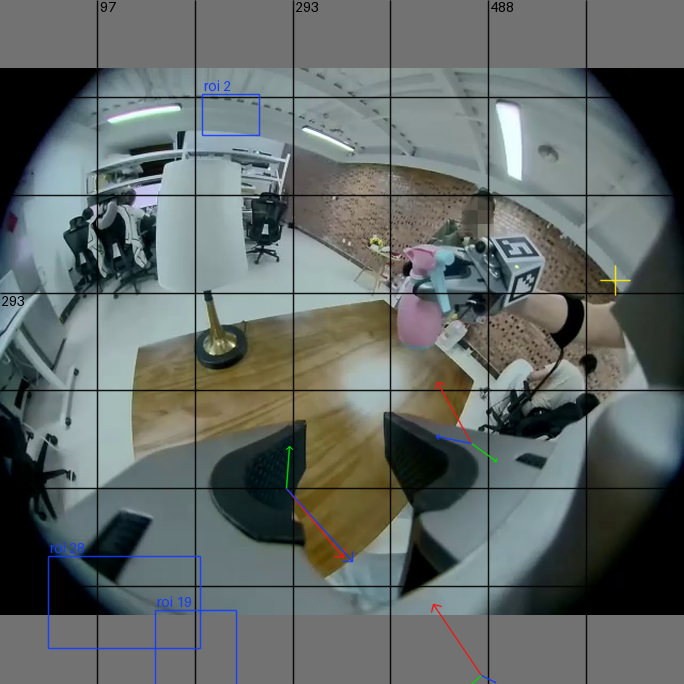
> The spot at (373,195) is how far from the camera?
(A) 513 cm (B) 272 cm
(B) 272 cm
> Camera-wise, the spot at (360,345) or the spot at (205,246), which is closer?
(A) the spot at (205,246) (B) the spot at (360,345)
(A) the spot at (205,246)
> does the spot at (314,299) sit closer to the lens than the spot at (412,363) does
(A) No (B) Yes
(A) No
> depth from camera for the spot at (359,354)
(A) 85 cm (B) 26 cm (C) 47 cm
(C) 47 cm
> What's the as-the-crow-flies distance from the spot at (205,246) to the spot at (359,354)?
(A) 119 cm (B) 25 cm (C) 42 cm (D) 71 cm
(C) 42 cm
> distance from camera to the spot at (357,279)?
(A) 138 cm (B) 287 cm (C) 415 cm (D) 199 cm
(B) 287 cm
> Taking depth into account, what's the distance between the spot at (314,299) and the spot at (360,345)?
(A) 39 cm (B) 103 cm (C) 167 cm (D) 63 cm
(C) 167 cm
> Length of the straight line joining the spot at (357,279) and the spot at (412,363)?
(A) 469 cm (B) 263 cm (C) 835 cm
(B) 263 cm
